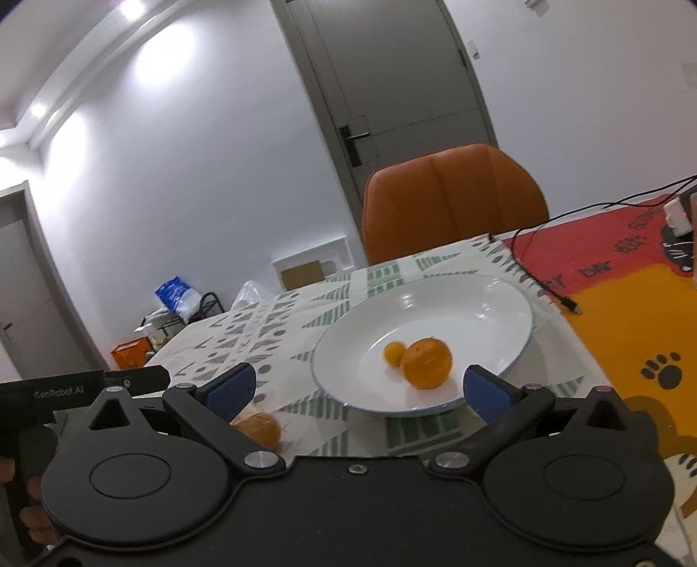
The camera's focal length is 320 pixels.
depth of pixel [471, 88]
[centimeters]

142.1 centimeters.

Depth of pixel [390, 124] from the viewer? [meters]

The camera is 1.541 meters from pixel [390, 124].

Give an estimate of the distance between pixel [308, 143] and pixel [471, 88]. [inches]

~36.9 inches

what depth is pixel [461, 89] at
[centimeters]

Depth: 143.0 centimeters.

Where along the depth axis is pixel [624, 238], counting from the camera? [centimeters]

About 36.1 centimeters from the camera.

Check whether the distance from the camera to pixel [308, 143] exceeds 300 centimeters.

Nope.

